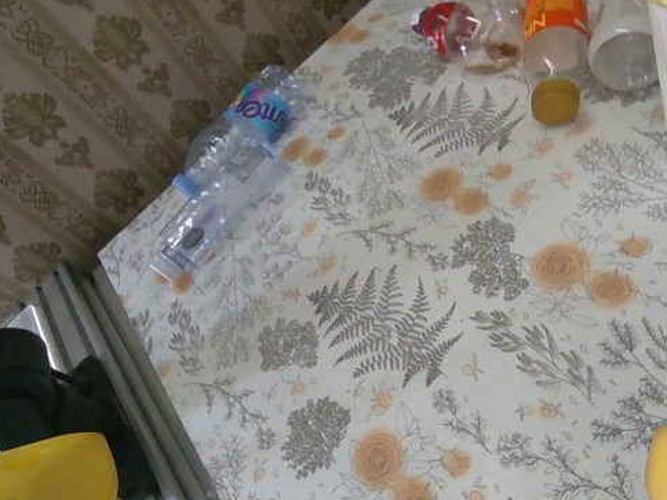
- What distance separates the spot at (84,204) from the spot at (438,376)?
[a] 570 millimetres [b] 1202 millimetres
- a
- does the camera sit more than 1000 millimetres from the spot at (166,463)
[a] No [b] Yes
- a
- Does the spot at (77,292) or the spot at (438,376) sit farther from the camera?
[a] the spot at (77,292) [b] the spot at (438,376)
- a
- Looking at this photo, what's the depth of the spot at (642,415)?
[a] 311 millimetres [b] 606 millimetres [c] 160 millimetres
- a
